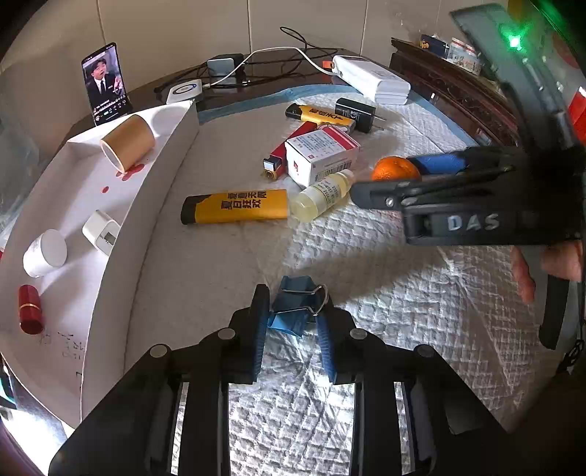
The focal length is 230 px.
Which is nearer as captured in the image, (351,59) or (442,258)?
(442,258)

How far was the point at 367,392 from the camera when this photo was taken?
0.052 meters

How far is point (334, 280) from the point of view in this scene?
136mm

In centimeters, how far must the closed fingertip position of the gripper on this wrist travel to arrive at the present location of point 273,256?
3.0

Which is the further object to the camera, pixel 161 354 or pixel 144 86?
pixel 144 86

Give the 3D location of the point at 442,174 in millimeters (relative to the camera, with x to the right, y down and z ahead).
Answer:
(127, -54, 152)

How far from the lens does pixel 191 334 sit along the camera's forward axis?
0.117m

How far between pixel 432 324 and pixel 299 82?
377mm

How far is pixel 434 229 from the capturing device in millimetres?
83

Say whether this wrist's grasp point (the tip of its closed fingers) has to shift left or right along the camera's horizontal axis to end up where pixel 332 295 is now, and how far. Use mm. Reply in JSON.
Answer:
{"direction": "right", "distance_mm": 25}

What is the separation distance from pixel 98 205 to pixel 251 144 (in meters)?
0.174

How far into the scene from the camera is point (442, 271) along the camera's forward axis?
0.136 m

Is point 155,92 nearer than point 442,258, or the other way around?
point 442,258

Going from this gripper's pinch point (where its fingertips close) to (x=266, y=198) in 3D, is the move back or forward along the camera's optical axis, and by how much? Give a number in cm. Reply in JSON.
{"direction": "forward", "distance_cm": 2.3}

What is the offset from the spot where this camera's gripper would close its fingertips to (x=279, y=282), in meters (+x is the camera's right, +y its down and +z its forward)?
(-0.006, -0.009, 0.005)

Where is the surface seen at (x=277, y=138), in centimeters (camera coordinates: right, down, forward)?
(-1.3, -10.1, 21.1)

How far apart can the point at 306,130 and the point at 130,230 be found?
0.558 ft

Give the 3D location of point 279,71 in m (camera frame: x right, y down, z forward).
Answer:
(-0.020, -0.318, 0.343)

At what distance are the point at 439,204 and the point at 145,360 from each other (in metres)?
0.127

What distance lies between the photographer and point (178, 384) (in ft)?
0.203

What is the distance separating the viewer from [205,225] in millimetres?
156

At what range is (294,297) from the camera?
0.121m

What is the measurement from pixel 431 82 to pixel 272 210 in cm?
78.5

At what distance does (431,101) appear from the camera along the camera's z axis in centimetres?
29.7

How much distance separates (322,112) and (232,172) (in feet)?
0.403

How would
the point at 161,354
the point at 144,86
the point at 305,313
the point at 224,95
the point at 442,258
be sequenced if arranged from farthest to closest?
the point at 144,86 → the point at 224,95 → the point at 442,258 → the point at 305,313 → the point at 161,354

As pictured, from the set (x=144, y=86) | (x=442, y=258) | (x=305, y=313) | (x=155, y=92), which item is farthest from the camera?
(x=144, y=86)
